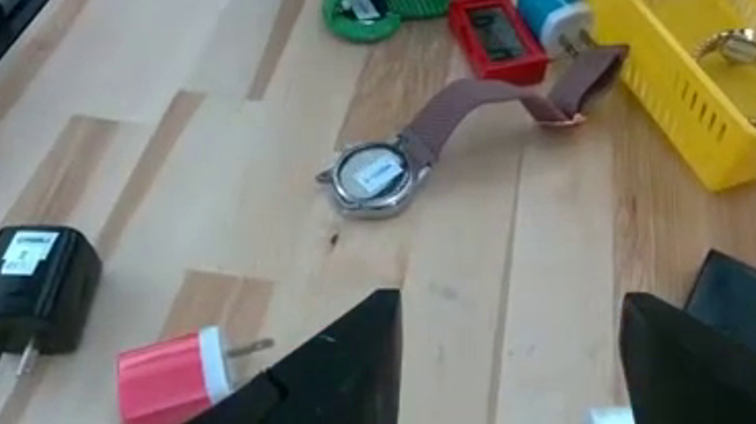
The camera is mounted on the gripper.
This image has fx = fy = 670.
For reaching the watch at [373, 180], does the black plug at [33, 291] go up or down in the picture?
(a) up
(b) down
Answer: (a)
Does the watch appear to the left or to the right of the black plug in the frame?
(a) right
(b) left
Answer: (a)
